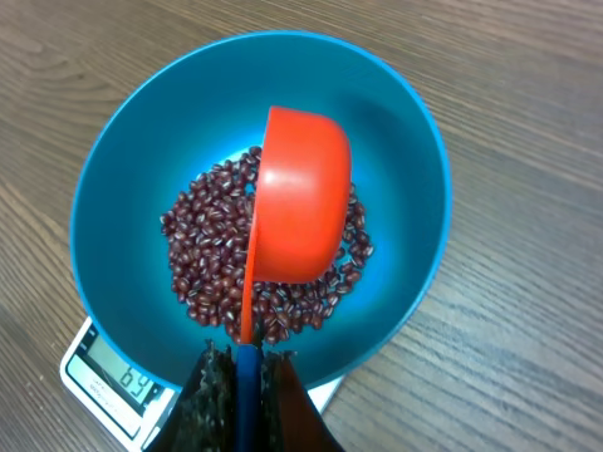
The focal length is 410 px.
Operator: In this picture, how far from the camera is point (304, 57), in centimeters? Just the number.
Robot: 20.2
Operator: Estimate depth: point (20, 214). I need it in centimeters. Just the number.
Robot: 31.6
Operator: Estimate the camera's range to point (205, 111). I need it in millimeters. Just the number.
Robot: 228
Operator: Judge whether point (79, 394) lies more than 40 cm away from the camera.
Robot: No
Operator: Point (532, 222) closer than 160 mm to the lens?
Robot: No
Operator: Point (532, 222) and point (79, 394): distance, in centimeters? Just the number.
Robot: 29.7
